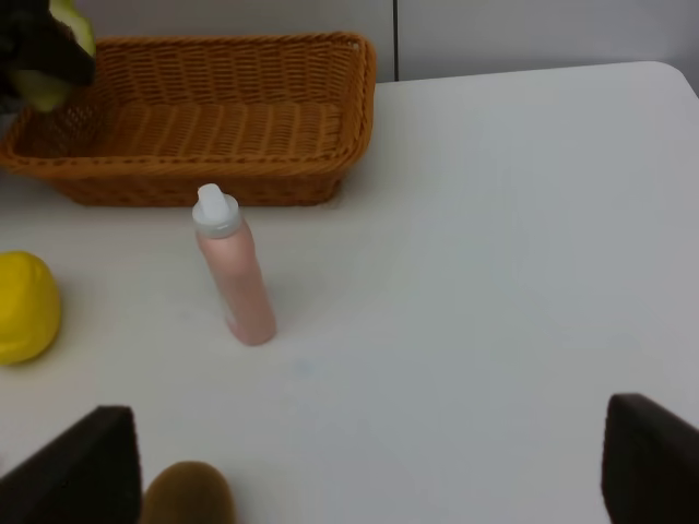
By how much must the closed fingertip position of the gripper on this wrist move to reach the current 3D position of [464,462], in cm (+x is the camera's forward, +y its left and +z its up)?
(27.1, -6.4, -8.5)

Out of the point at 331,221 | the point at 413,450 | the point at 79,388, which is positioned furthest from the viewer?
the point at 331,221

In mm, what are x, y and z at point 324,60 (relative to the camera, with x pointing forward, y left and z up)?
(629, 22, 196)

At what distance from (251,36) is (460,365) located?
374mm

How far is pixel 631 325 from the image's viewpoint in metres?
0.445

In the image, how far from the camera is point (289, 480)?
0.393 metres

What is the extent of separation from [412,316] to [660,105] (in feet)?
1.083

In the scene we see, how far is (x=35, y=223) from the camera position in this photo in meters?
0.571

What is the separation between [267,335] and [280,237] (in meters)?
0.104

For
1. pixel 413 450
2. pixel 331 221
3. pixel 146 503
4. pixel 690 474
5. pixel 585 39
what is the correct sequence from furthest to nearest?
pixel 585 39
pixel 331 221
pixel 413 450
pixel 146 503
pixel 690 474

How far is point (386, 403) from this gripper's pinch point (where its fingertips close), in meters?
0.308

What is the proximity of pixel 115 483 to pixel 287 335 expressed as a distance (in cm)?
35.7

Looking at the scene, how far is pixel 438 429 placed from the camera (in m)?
0.407

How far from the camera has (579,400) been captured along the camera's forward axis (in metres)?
0.411

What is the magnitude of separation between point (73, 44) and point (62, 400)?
24.6 centimetres

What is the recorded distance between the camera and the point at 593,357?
0.431 meters

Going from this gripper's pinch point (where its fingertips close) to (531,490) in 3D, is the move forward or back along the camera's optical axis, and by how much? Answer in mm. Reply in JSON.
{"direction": "forward", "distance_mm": 257}

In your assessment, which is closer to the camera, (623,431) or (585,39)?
(623,431)

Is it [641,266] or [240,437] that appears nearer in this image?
[240,437]

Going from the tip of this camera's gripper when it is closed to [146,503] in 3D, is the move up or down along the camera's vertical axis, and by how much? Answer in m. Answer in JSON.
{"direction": "down", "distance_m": 0.092}

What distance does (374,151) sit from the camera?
1.967 ft

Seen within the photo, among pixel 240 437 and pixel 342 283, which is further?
pixel 342 283

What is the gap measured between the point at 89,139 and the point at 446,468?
1.522ft

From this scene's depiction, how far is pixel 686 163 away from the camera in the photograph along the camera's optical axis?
549mm

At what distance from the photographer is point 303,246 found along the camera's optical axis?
525 mm

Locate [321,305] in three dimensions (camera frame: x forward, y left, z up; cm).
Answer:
(48.1, 1.9, -2.8)

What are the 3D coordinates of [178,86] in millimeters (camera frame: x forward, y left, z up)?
(660, 168, 179)
